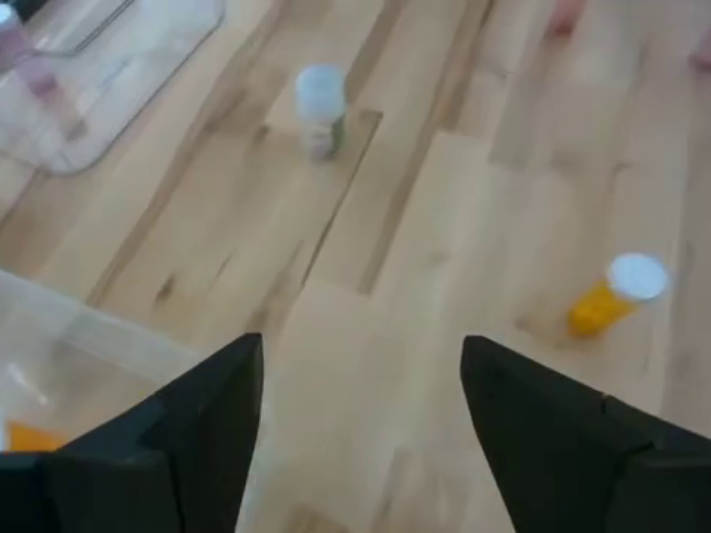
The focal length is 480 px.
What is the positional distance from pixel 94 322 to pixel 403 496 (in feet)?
0.714

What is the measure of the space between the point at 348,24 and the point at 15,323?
362mm

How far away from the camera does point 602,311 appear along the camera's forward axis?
27.6cm

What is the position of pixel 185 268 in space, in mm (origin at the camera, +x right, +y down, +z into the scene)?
(-115, 2, 317)

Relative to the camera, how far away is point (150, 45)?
0.419 metres

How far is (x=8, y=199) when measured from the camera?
13.42 inches

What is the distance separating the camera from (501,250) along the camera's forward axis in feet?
1.077

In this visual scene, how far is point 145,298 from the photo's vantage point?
0.306m

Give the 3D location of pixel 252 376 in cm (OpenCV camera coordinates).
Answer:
(-2.0, 2.1, 9.1)

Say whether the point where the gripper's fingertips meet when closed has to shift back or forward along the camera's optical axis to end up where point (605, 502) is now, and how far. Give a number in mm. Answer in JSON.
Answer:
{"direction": "back", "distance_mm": 47}

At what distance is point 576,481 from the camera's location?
68 mm

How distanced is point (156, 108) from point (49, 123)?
3.47 inches

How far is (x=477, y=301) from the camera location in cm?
31.1

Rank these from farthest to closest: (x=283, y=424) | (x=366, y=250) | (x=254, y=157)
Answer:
(x=254, y=157) > (x=366, y=250) > (x=283, y=424)

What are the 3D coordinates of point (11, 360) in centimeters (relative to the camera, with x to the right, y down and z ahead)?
(-21.7, 5.9, 28.4)

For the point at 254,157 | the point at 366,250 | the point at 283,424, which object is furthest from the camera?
the point at 254,157

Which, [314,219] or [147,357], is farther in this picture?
[314,219]

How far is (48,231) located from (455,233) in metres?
0.289

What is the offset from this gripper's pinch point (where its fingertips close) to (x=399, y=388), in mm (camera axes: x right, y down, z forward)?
(23, 52, 174)

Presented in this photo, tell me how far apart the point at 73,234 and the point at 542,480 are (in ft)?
1.134

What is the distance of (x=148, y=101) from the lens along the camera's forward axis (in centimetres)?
38.7

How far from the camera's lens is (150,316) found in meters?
0.301

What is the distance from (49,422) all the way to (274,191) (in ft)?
0.677

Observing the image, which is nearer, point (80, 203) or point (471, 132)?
point (80, 203)

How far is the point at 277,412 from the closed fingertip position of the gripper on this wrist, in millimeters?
184

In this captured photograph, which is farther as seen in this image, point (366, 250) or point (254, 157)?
point (254, 157)

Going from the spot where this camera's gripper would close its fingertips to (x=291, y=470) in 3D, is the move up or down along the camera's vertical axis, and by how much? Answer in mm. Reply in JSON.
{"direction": "down", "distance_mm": 92}
